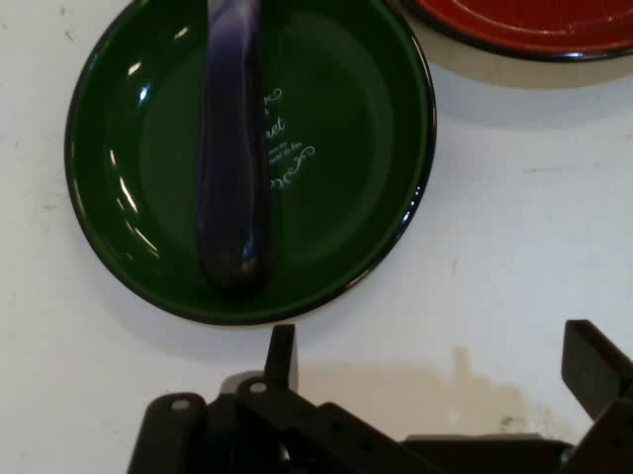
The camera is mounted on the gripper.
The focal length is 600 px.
What's the z-distance of the spot at pixel (523, 177) from the camera?
0.343 meters
From where this photo was taken, how far away is the spot at pixel (175, 348)?
0.368 meters
Quick one: the spot at pixel (537, 47) nearer the lens than the spot at pixel (73, 409)? Reply YES or NO.
YES
Need depth of the spot at pixel (75, 403) from the camera.
0.374 meters
dist the spot at pixel (75, 403) to the spot at pixel (392, 200)?
0.232 meters
What's the length of the vector from the spot at pixel (73, 409) to the spot at pixel (537, 47)?
0.344 meters
What distance separates the spot at pixel (404, 398) from the camera?
0.336 meters
